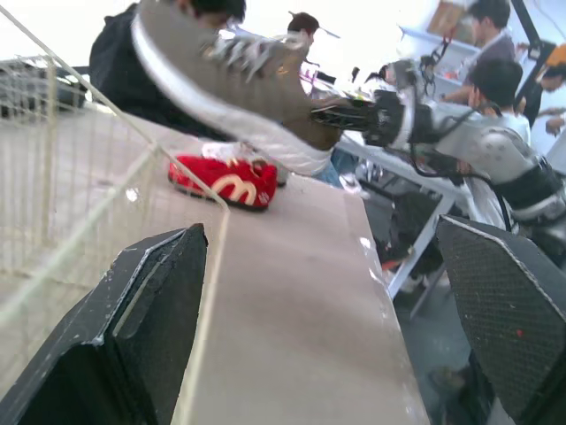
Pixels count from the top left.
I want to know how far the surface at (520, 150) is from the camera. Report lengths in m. 0.370
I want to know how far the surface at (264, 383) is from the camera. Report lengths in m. 0.278
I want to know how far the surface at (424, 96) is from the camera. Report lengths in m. 0.377
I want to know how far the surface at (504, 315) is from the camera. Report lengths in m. 0.071
